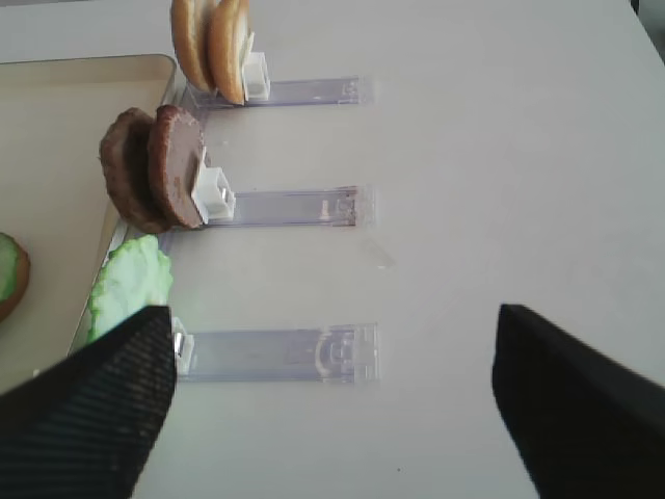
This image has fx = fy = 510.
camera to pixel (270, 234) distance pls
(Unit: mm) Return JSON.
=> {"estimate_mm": 400}
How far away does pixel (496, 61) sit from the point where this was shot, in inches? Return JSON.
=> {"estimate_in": 20.2}
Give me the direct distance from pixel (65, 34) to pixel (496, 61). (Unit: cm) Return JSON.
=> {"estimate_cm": 48.4}
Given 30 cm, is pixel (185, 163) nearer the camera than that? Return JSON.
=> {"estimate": false}
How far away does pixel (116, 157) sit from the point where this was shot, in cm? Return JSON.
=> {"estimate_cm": 34.2}
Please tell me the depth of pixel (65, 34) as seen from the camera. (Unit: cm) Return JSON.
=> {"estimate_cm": 59.4}
